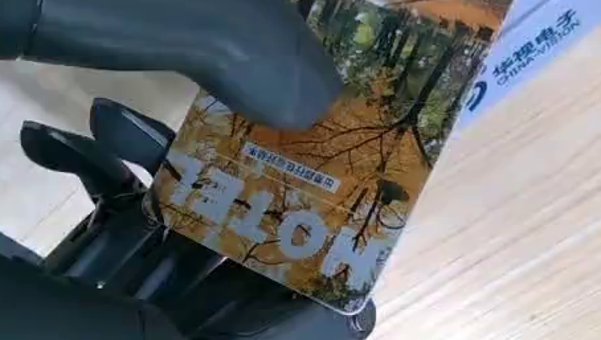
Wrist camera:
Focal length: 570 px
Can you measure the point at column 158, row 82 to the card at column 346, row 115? Taking depth into account, the point at column 158, row 82 and the card at column 346, row 115 are 3.3 inches apart.
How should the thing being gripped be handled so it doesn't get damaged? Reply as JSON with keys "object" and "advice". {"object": "thin printed card", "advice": "Hold it flat with a light, even grip, preferably by the edges, and avoid bending it or scratching the printed face."}
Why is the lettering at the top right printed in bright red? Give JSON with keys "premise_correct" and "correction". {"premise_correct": false, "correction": "The lettering at the top right is dark blue on a pale bluish background, not bright red."}
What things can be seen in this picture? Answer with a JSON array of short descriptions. ["dark grey robotic fingers", "card with an autumn tree picture and the word HOTEL", "pale blue-white surface marked CHINA-VISION", "light wood-grain surface"]
